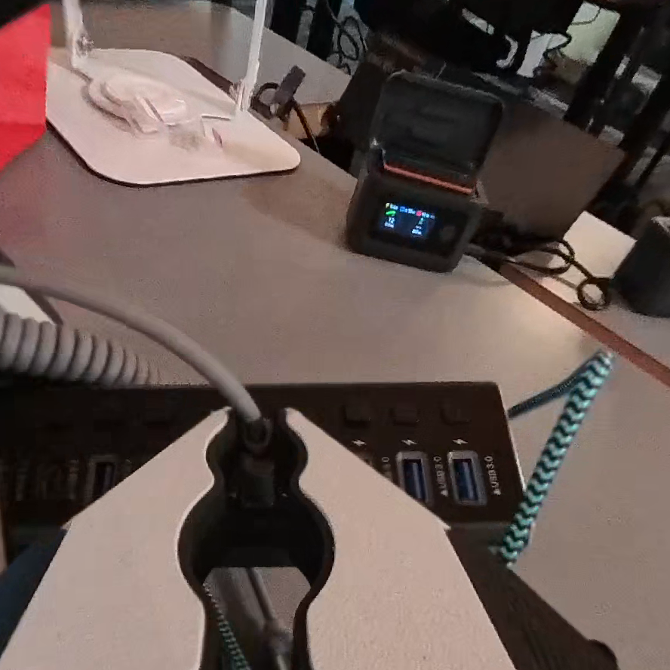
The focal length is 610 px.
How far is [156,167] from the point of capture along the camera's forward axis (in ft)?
1.41

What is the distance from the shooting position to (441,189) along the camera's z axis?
1.310 feet

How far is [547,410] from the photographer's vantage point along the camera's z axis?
0.34 meters

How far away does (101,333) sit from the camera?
287 millimetres

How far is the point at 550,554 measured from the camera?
0.26 meters

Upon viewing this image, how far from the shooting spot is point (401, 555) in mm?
88

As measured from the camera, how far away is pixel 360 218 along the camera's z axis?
406 millimetres

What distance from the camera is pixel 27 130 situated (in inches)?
15.75

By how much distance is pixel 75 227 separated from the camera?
0.35m

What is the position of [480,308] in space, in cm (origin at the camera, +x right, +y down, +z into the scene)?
(8.9, -1.1, 40.7)
